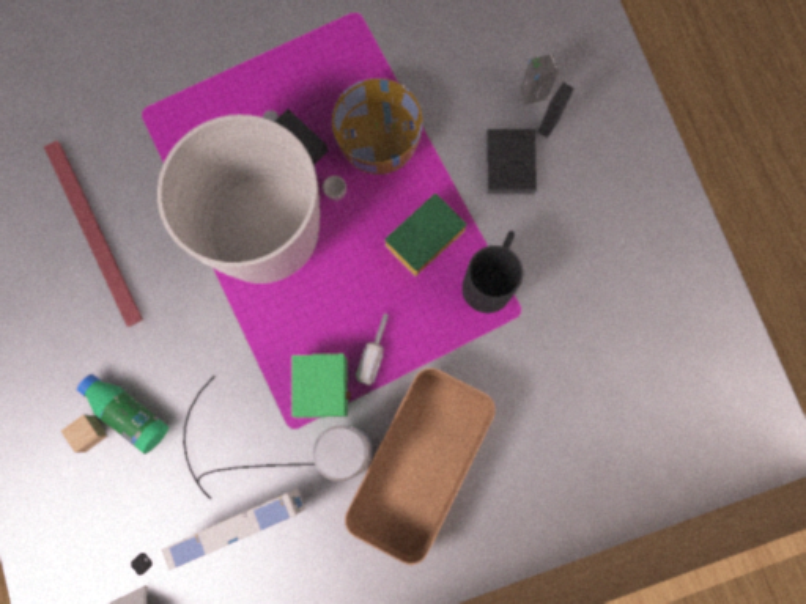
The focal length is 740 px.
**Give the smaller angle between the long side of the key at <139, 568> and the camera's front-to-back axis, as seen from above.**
~48°

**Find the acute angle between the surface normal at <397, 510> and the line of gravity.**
~0°

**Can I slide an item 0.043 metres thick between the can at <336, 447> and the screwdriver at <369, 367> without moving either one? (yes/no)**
Yes

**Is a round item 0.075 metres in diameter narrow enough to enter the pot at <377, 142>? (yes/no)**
Yes

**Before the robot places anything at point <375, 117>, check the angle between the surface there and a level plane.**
~0°

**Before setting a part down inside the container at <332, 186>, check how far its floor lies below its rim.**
~0.016 metres

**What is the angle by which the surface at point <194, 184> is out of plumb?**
~6°

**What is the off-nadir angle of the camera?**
~11°

